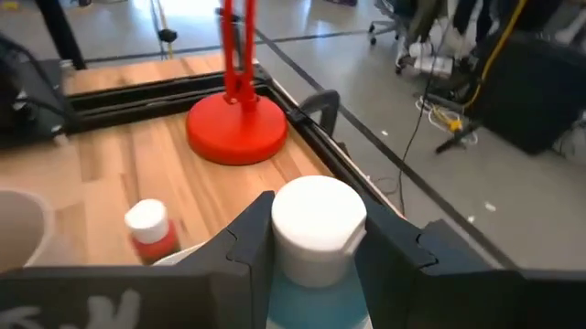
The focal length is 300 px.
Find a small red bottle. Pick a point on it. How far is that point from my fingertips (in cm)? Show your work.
Where the fingertips would meet: at (319, 216), depth ≈ 10.9 cm
Small red bottle: at (153, 232), depth ≈ 21.7 cm
Forward = object depth - fingertip depth = 21.7 - 10.9 = 10.8 cm
Right of the fingertips ≈ -11.1 cm
Down from the fingertips ≈ 3.1 cm
Total distance = √(forward² + right² + down²) = √(10.8² + (-11.1)² + 3.1²) = 15.8 cm
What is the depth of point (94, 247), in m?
0.297
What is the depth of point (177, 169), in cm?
38.3
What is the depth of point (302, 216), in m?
0.083
